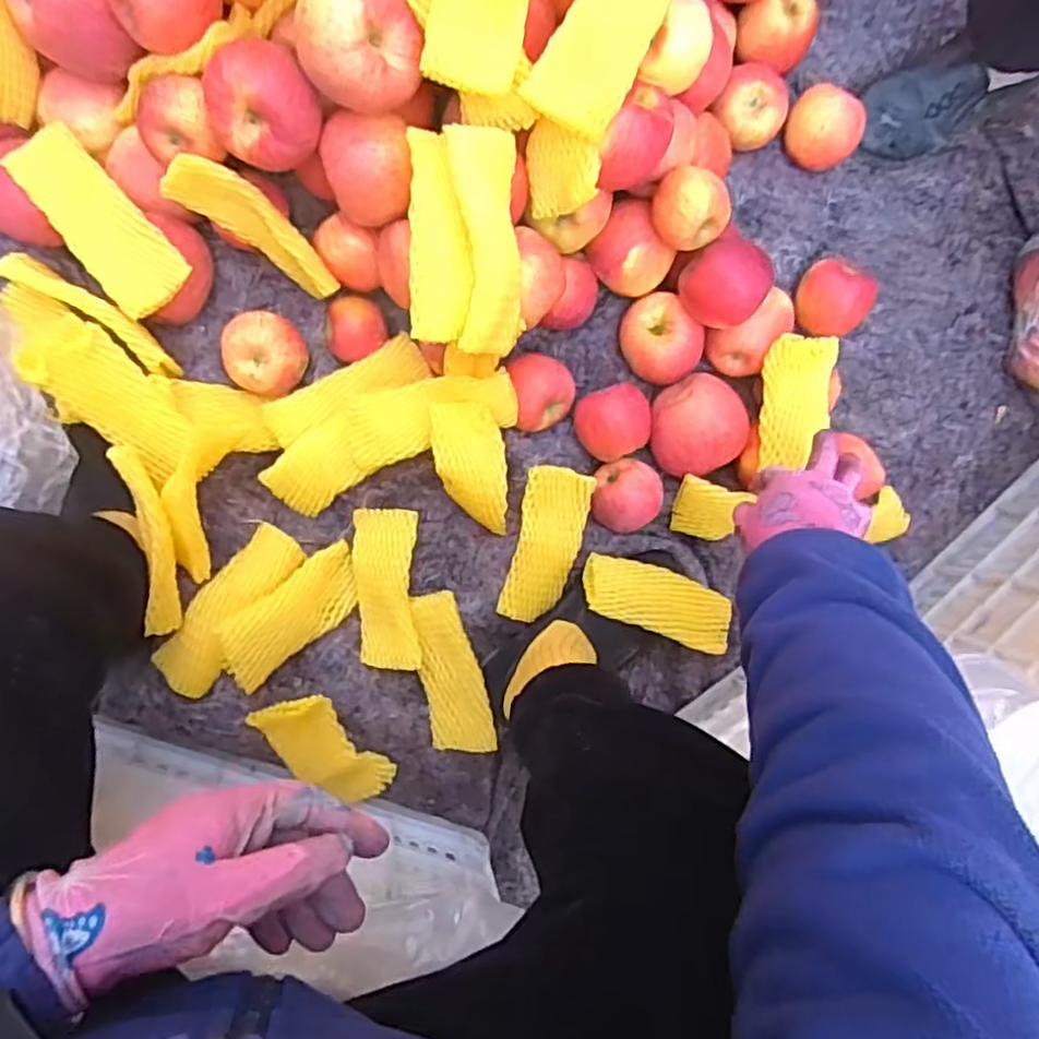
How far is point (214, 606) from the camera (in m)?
0.606
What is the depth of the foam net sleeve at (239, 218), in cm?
59.1
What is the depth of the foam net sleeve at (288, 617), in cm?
64.0
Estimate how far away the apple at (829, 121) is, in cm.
68.6
